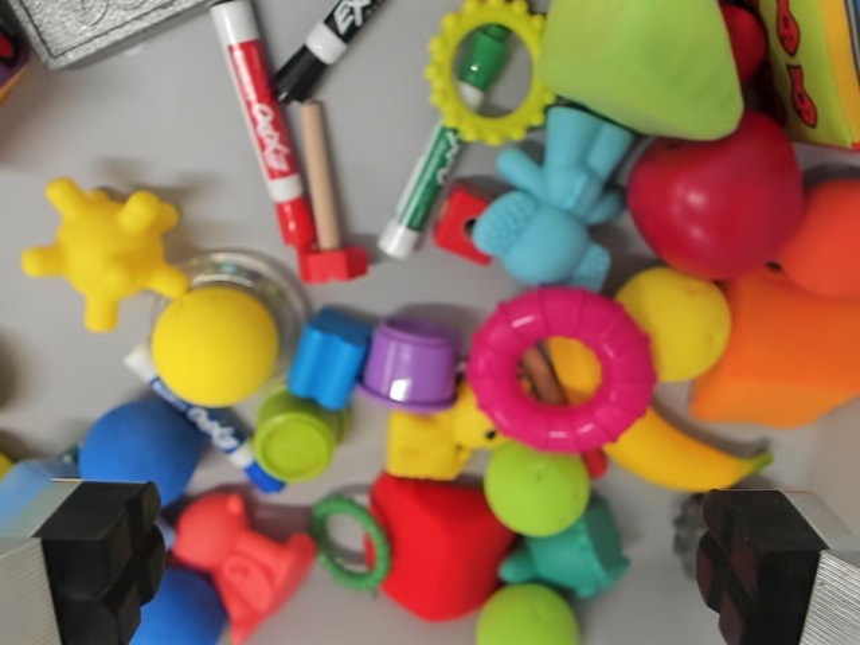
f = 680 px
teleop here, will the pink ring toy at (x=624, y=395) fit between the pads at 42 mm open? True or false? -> False
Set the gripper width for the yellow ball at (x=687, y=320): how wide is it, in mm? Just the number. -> 44
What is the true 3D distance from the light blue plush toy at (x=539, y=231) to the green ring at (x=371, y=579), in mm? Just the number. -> 243
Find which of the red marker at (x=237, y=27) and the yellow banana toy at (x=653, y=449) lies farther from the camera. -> yellow banana toy
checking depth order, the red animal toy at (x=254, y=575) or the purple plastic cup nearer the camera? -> purple plastic cup
